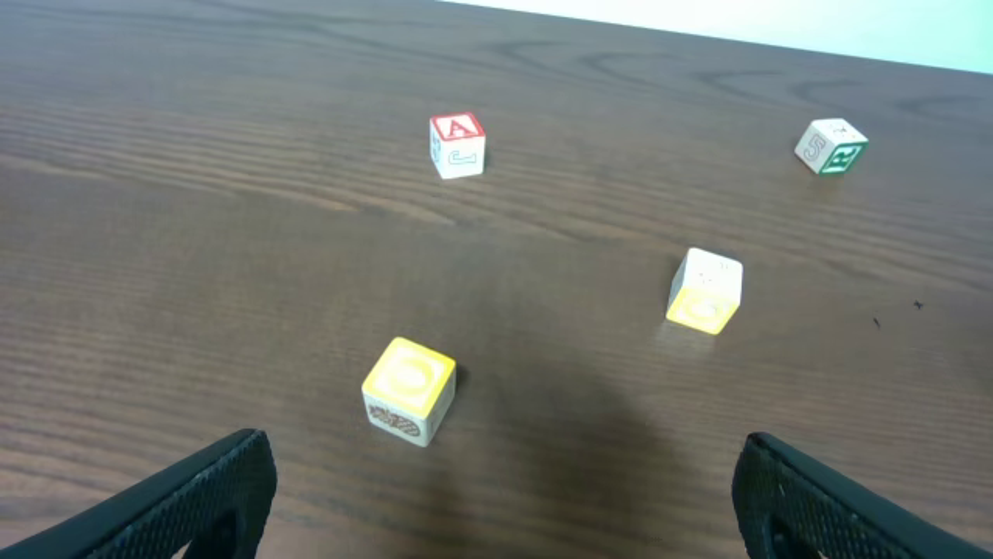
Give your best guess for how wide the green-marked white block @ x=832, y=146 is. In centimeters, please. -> Approximately 4.2 centimetres.
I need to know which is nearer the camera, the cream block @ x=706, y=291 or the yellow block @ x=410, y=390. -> The yellow block.
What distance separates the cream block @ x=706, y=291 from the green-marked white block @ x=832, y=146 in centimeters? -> Approximately 20.5 centimetres.
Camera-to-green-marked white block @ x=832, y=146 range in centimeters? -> Approximately 36.7 centimetres.
